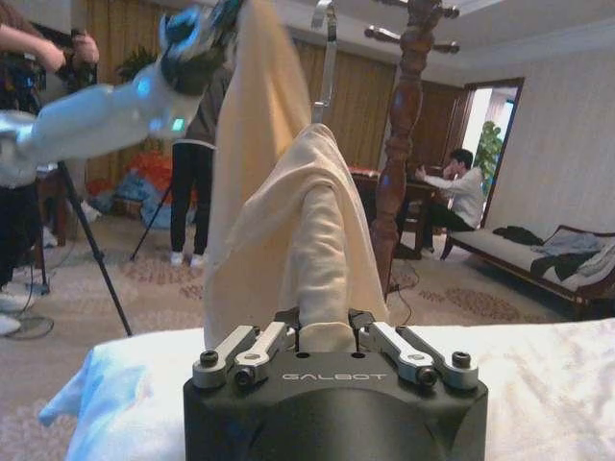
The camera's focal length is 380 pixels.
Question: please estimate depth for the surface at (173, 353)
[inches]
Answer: Roughly 27.9 inches.

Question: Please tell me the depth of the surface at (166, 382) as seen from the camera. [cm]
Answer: Roughly 62.6 centimetres.

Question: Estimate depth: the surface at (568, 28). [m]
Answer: Roughly 3.688 metres.

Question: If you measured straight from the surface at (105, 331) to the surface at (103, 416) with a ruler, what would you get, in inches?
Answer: Roughly 56.3 inches.

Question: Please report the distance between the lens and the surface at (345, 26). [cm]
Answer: Roughly 441.9 centimetres.

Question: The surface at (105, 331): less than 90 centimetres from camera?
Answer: Nope.

